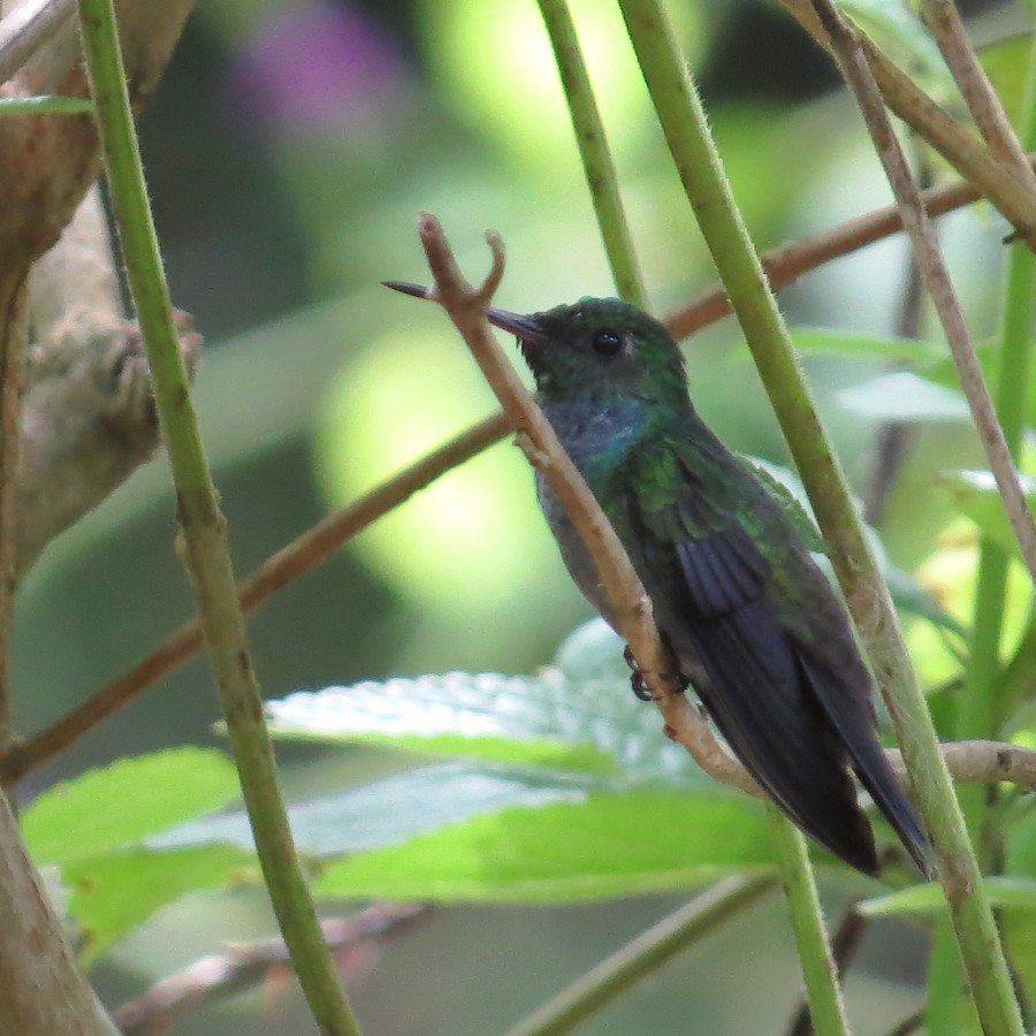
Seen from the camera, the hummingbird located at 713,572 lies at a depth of 337 millimetres.
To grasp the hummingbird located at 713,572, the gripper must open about 27 millimetres.
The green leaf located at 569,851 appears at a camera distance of 338 millimetres.
